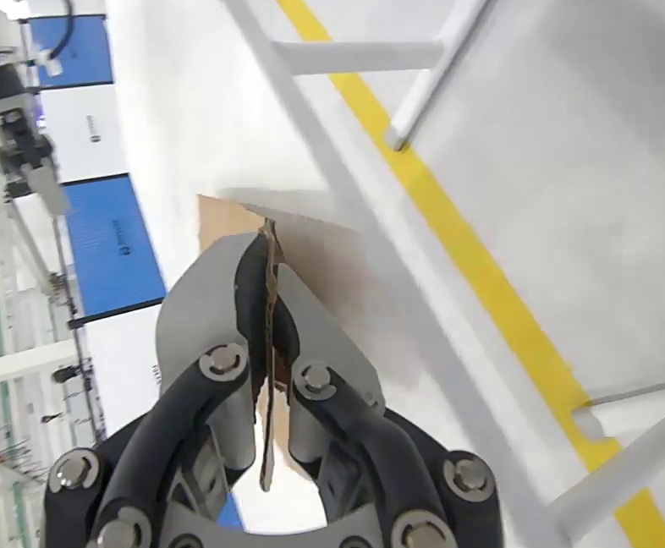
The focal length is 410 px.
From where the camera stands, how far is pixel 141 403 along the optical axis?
287.2 centimetres

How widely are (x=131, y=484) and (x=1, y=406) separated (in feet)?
20.91

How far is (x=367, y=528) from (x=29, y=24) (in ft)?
20.69

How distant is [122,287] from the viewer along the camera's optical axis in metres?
3.24

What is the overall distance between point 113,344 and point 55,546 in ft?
11.27

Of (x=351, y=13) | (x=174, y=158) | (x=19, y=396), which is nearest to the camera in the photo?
(x=174, y=158)

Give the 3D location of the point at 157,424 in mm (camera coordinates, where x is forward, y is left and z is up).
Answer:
(72, 32, -28)

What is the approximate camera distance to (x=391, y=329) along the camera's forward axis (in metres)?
0.16

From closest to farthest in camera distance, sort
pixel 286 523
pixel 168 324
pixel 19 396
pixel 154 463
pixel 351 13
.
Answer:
pixel 154 463 → pixel 168 324 → pixel 286 523 → pixel 351 13 → pixel 19 396

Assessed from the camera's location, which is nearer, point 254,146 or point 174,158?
point 254,146

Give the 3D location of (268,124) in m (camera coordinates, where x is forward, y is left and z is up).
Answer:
(0.200, 0.032, 0.075)

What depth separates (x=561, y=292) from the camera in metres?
0.80

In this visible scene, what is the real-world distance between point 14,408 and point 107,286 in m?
3.15

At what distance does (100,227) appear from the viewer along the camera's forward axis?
3.39m

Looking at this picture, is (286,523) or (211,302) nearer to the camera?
(211,302)

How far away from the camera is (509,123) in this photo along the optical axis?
0.81 m

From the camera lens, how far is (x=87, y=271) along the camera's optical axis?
10.445 feet

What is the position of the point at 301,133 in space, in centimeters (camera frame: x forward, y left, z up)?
(18.2, 1.4, 6.3)

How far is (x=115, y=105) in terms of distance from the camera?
4.07 meters

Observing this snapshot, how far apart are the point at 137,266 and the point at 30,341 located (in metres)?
2.61

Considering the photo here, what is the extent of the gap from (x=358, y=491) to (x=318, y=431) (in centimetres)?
1.3

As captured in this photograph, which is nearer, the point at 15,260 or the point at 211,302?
the point at 211,302

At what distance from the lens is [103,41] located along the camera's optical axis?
4436mm
